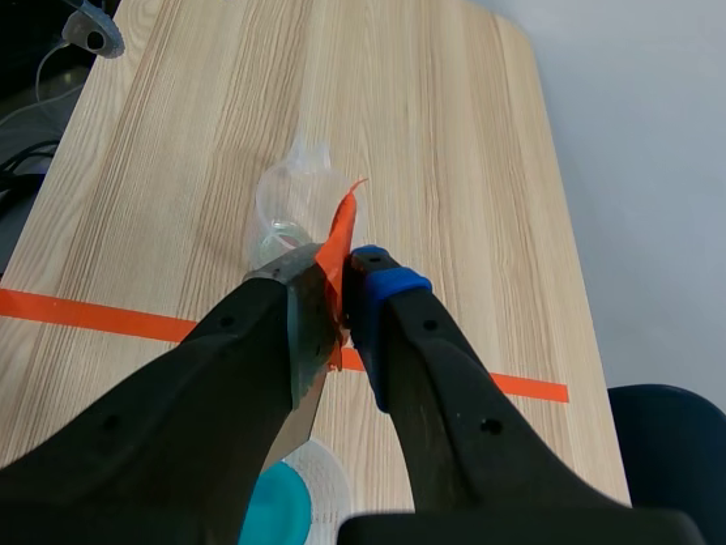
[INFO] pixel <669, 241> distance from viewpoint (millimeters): 956
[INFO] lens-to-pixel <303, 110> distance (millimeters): 583
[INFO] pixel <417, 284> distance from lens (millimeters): 104
